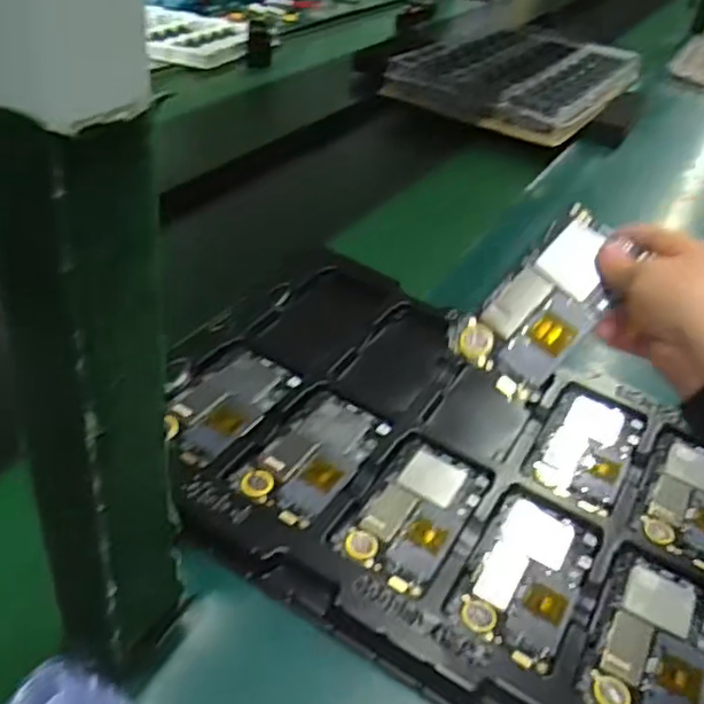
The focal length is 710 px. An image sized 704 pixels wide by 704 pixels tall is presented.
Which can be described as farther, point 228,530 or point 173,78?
point 173,78

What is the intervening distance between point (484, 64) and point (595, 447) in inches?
33.35

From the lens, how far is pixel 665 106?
1395 mm

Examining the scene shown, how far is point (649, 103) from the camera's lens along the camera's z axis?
4.518 feet

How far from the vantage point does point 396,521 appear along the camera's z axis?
0.48m

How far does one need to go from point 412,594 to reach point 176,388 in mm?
235

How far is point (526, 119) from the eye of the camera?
1035 mm

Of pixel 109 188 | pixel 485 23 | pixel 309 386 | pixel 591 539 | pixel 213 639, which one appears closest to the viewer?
pixel 109 188

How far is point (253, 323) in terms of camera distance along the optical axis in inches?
24.53

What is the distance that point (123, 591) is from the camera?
0.34 metres

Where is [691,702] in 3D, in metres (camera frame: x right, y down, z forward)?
(0.193, 0.199, 0.404)

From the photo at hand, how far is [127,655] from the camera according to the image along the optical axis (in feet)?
1.19

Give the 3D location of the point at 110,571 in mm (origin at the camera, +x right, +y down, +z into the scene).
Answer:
(-107, 98, 316)

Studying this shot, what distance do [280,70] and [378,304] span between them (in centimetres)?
82.2

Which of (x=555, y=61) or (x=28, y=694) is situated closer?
(x=28, y=694)

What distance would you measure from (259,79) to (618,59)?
67.6 centimetres

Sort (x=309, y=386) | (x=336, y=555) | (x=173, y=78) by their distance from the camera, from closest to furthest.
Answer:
(x=336, y=555), (x=309, y=386), (x=173, y=78)

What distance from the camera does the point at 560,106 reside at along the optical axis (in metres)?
1.06

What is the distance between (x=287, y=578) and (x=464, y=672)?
0.12 metres

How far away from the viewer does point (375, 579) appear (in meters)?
0.43

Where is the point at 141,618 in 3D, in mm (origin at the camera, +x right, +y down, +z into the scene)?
(-105, 134, 357)

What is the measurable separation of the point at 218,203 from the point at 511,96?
476 mm

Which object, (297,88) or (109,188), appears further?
(297,88)
